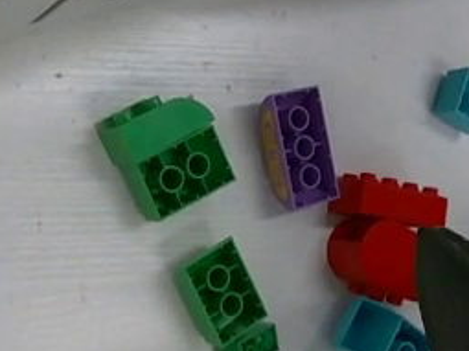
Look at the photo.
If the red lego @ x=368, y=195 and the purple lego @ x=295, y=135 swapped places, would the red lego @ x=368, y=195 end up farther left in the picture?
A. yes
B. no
A.
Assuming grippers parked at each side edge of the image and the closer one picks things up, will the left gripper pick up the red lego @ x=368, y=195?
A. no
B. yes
A.
